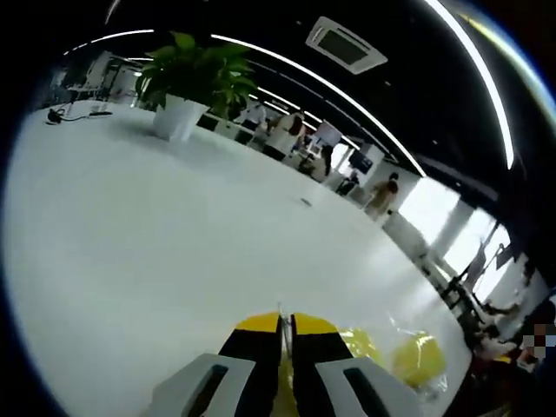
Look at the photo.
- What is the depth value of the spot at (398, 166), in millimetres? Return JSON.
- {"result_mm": 5531}
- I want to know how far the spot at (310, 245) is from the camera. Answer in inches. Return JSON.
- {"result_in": 12.6}
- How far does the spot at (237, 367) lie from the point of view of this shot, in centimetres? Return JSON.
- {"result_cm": 5.2}
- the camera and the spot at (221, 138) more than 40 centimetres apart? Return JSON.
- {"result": true}
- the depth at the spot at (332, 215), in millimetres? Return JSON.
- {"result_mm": 587}
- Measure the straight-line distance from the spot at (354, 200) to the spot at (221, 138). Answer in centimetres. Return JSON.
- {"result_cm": 277.8}
